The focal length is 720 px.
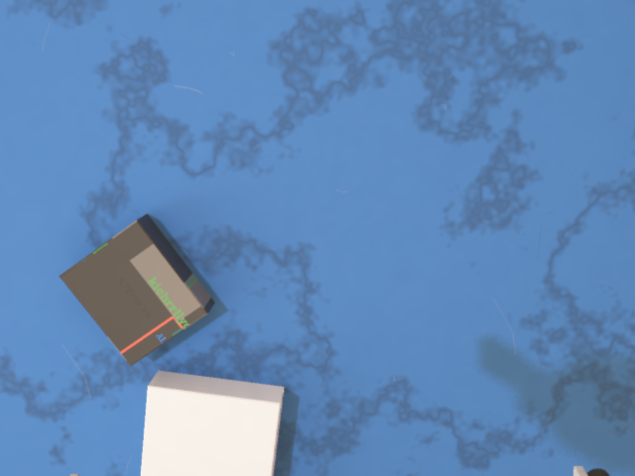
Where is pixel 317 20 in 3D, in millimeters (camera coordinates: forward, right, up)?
(444, 0, 134)

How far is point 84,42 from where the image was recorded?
0.454m

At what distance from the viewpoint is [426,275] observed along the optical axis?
47.5 centimetres

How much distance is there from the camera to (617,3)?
1.422ft

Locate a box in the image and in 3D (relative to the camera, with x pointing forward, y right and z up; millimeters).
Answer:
(138, 290), at (461, -114, -33)

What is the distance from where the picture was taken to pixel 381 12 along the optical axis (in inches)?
17.38

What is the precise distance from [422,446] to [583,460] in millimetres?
113

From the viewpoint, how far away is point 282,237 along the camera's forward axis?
1.555 ft

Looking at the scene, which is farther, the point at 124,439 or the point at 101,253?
the point at 124,439

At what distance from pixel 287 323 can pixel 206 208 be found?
9.4cm

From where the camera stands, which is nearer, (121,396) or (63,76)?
(63,76)

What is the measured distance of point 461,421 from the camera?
1.626 feet

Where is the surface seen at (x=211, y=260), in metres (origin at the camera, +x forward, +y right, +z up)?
(0.480, -0.070, -0.015)

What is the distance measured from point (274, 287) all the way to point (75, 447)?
0.608ft

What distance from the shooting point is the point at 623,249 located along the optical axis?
46.5 cm

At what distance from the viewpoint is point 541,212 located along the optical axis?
18.21 inches

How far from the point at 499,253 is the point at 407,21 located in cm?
15.9
